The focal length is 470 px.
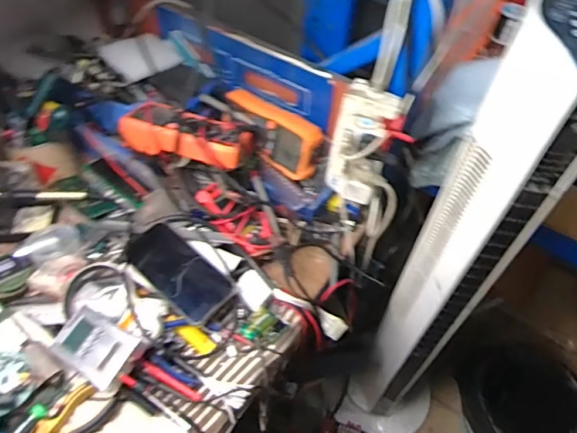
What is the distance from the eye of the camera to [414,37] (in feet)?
1.85

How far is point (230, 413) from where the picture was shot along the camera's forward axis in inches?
22.62

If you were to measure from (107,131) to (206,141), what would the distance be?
19.4cm

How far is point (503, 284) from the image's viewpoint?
139.8 centimetres

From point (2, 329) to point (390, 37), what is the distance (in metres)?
0.59

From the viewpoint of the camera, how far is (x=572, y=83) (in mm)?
413

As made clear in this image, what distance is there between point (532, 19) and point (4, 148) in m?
0.72

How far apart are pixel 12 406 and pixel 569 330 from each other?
1.46 meters

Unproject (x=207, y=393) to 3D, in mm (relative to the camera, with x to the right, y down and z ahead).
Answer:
(-100, 221, 582)

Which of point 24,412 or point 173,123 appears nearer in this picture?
point 24,412

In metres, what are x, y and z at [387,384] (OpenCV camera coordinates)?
(0.209, 0.356, 0.990)

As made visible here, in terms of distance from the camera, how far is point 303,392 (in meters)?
1.13

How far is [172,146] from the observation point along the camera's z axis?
67.3 centimetres

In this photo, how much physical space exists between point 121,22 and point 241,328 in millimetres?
569

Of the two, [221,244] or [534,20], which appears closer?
[534,20]

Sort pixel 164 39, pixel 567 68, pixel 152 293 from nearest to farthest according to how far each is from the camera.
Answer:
1. pixel 567 68
2. pixel 152 293
3. pixel 164 39

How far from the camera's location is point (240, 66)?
766mm

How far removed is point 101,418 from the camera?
0.54 m

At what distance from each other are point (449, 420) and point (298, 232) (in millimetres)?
837

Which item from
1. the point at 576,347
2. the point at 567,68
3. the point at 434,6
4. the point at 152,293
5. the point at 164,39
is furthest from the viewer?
the point at 576,347

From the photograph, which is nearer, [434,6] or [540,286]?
[434,6]

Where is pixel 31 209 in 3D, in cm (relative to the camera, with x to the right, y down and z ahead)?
(-40.1, -1.1, 73.0)

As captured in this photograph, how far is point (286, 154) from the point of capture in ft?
2.40
